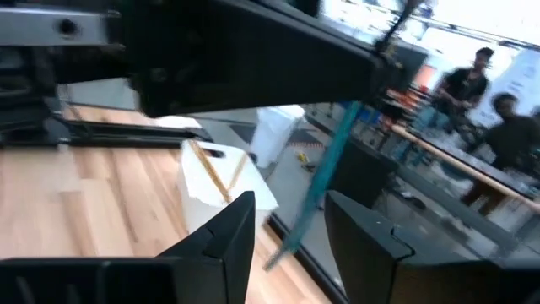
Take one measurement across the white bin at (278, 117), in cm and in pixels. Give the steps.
True size ≈ 30.6 cm
Edges: (257, 123), (287, 141)
Size in the image = √((287 − 257)² + (141 − 123)²) = 35 px
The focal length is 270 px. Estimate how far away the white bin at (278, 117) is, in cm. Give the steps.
Depth = focal length × true size ÷ size in the image = 270 × 30.6 ÷ 35 = 236.1 cm
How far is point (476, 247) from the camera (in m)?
2.257
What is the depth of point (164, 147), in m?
0.636
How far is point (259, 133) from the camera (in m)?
2.446
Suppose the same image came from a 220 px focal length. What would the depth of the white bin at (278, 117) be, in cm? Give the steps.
Depth = focal length × true size ÷ size in the image = 220 × 30.6 ÷ 35 = 192.3 cm
